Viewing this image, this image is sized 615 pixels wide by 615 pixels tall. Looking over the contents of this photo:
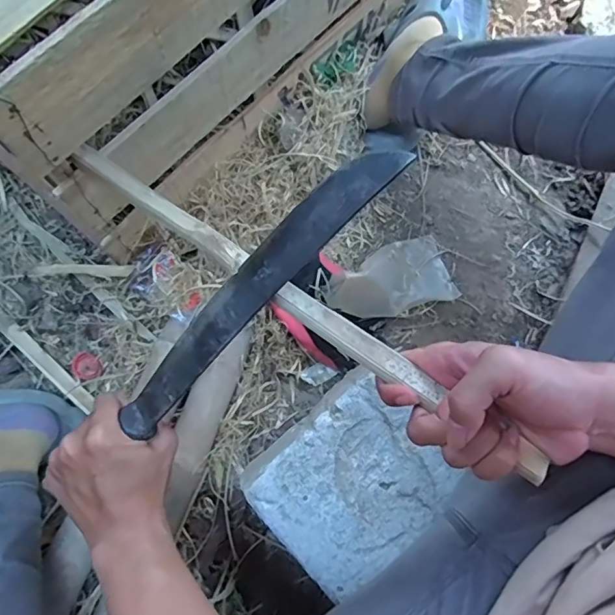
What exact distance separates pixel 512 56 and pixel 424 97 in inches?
3.84

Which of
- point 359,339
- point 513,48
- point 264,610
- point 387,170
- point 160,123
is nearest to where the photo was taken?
point 387,170

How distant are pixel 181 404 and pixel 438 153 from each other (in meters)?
0.482

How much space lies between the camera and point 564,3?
757mm

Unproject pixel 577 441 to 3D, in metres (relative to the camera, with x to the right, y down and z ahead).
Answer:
(0.160, 0.079, 0.287)

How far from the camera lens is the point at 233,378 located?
1.869 feet

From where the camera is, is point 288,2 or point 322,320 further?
point 288,2

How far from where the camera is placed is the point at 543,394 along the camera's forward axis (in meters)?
0.261

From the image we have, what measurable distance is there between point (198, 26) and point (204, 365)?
0.882 feet

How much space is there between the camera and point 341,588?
45.9cm

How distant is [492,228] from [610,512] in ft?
1.419

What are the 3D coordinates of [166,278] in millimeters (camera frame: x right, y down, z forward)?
(-167, -34, 579)

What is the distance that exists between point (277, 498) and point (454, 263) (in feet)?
1.230

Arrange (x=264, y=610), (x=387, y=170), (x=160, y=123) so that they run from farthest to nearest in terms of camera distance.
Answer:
(x=264, y=610)
(x=160, y=123)
(x=387, y=170)

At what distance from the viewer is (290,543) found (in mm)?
462

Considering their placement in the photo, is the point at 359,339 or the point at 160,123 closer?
the point at 359,339

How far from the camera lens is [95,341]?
601mm

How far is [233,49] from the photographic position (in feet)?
1.485

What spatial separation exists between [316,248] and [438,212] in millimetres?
394

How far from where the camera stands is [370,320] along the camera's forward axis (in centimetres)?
59.4

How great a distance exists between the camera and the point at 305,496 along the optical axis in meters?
0.466

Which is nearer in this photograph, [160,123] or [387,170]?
[387,170]

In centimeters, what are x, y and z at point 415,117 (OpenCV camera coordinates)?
(12.8, -22.4, 57.6)
